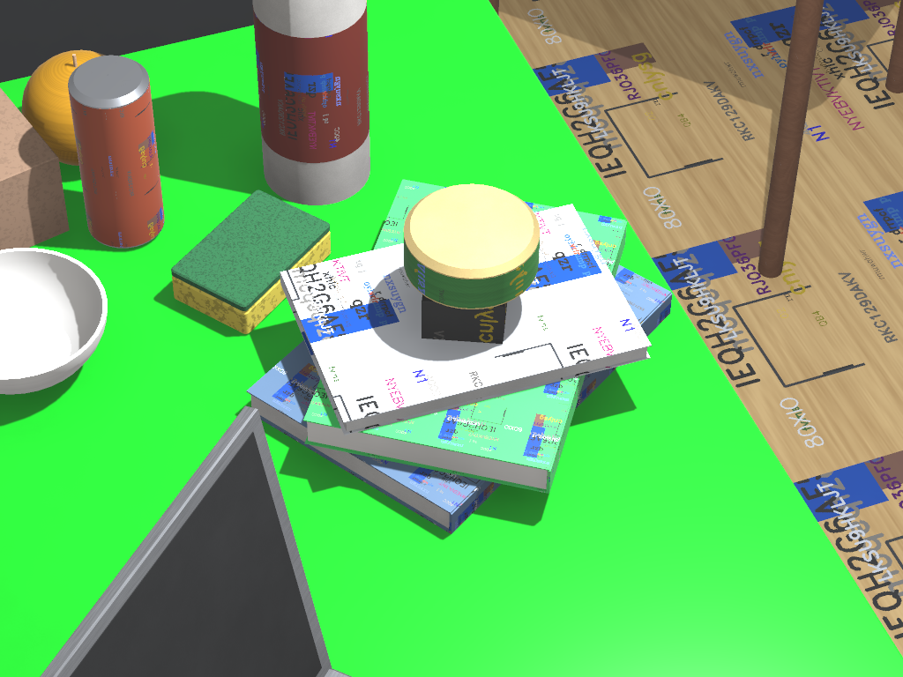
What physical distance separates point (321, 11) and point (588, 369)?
292 mm

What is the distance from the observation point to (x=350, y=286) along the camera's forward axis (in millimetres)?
1511

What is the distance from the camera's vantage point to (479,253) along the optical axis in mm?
1435

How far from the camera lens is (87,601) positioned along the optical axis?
140.1 centimetres

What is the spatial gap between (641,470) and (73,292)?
39.5 cm

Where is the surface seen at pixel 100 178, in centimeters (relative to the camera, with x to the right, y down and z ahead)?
(-23.4, -10.7, 156.2)

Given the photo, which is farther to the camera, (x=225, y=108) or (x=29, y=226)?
(x=225, y=108)

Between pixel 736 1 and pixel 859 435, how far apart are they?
756mm

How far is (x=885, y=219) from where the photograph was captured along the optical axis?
275.8cm

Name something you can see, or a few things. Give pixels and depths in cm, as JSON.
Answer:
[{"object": "can", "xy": [471, 246], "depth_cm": 143.9}, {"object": "sponge", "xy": [250, 260], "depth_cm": 156.5}]

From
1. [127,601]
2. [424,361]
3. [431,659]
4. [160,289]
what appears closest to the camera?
[127,601]

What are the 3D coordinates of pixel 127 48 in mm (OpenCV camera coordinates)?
(-300, -268, 2165)

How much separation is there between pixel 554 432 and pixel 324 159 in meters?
0.29

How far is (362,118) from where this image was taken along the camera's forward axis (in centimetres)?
161.4

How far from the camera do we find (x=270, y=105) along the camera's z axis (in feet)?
5.23

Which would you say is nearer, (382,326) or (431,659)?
(431,659)

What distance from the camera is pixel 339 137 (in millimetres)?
1604

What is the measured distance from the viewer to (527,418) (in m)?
1.45
